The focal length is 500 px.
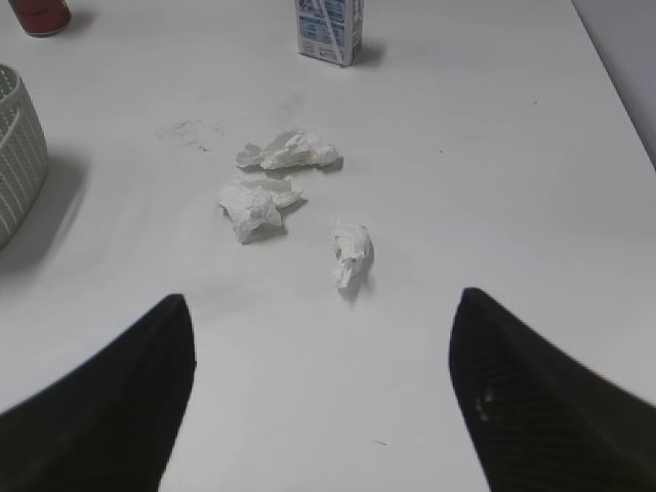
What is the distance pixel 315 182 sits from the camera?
17.37 inches

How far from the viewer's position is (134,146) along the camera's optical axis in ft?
1.542

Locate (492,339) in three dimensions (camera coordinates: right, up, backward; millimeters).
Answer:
(31, -21, -96)

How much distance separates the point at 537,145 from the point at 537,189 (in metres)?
0.056

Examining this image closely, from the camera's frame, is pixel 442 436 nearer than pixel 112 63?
Yes

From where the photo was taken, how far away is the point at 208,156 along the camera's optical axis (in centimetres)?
46.1

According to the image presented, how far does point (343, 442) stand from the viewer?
12.18 inches

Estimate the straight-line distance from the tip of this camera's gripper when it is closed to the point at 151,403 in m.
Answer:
0.043

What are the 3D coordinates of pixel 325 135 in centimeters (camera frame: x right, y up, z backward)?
(-0.4, 8.7, -47.8)

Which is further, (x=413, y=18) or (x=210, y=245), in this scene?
(x=413, y=18)

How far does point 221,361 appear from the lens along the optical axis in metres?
0.342

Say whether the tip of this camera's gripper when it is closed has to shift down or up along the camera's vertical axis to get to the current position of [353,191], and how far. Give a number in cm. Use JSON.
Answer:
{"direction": "up", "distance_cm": 5.7}

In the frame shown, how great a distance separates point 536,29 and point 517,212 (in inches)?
11.13

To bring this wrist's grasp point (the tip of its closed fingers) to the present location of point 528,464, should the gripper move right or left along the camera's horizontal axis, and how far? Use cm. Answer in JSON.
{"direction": "right", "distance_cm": 3.4}

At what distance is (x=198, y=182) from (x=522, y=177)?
11.20 inches

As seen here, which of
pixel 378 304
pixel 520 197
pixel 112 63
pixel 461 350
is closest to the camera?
pixel 461 350

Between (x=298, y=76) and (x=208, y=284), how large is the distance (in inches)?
10.33

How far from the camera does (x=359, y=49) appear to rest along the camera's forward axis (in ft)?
1.817

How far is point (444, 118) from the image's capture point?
0.492 metres

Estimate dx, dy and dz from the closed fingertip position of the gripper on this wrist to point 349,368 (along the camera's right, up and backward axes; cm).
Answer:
(1.4, -6.9, -21.7)

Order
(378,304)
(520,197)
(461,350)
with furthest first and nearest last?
(520,197), (378,304), (461,350)

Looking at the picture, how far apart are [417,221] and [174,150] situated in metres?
0.232

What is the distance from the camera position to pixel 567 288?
1.232 ft

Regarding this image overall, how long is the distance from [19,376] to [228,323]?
0.138 meters

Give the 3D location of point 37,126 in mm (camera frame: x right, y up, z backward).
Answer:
(-230, 79, -399)

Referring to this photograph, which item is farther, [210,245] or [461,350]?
[210,245]

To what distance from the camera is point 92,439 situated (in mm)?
71
